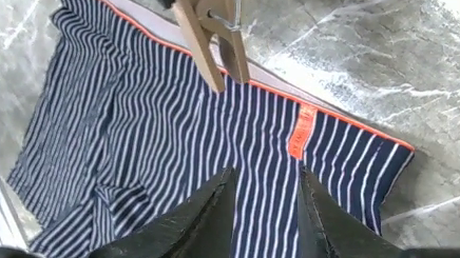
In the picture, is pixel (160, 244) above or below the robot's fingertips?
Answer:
Below
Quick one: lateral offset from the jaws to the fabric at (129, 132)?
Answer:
Left 106 mm
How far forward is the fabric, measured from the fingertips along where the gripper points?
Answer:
~110 mm
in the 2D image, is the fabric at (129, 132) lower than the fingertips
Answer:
No
